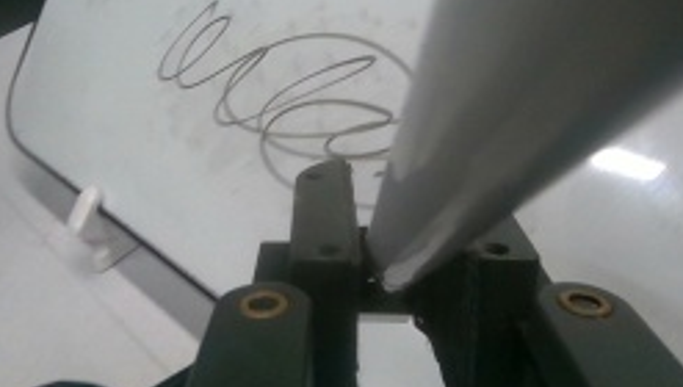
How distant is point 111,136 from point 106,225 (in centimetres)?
3.9

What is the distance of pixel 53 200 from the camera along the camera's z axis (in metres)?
0.319

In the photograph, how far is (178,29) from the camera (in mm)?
247

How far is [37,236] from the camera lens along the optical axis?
0.300 meters

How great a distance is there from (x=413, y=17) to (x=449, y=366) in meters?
0.125

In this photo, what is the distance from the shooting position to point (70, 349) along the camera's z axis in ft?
0.800

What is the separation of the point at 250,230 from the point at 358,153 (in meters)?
0.048

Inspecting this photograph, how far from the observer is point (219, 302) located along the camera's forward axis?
0.241 feet

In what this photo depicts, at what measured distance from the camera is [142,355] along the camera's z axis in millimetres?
235

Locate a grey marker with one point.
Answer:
[524,70]

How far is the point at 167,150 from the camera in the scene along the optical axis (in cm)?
23.8

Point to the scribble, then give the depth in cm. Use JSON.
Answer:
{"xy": [286, 95], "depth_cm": 20.6}

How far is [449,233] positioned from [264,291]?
24mm

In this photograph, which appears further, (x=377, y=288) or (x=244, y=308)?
(x=377, y=288)

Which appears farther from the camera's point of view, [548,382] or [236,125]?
[236,125]

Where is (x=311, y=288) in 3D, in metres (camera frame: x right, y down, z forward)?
(-0.004, 0.012, 0.079)

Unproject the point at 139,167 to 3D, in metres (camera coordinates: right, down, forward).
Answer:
(-0.083, -0.011, 0.247)

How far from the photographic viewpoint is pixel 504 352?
0.078 metres

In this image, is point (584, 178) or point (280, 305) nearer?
point (280, 305)
